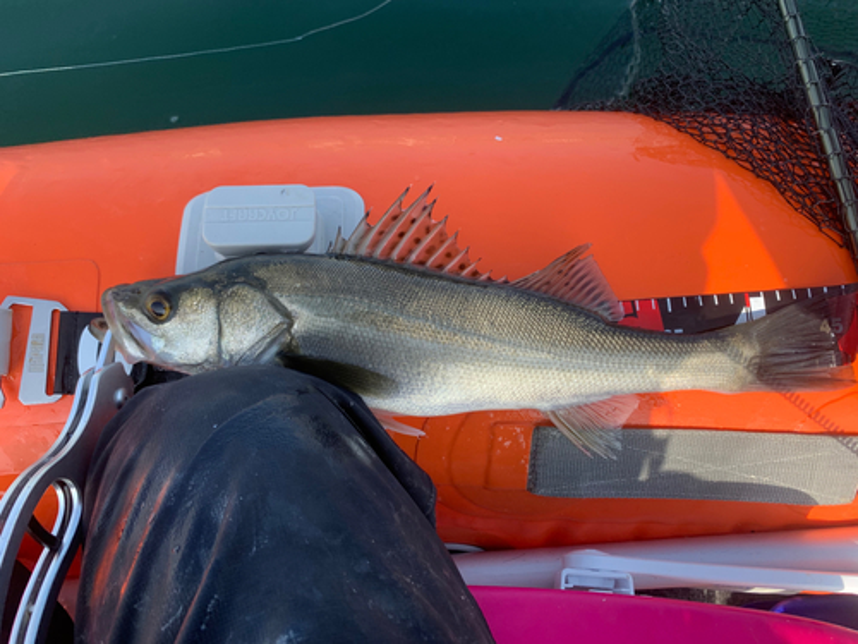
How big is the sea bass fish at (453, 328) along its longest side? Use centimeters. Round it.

44 centimeters

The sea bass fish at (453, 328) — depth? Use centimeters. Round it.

34 centimeters

